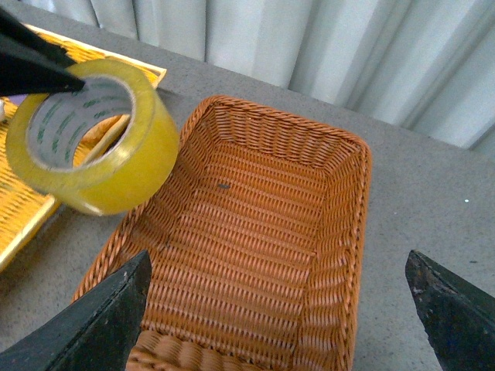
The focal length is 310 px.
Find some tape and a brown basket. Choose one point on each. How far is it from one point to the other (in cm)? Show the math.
Tape: pixel (49, 125), depth ≈ 23.2 cm
Brown basket: pixel (251, 231), depth ≈ 37.6 cm
Difference across the image ≈ 18.5 cm
Depth difference = 37.6 − 23.2 = 14.4 cm
Distance = √(difference across the image² + depth difference²) = √(18.5² + 14.4²) = 23.4 cm
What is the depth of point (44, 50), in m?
0.22
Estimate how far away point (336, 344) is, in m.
0.27
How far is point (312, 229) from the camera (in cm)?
39.2
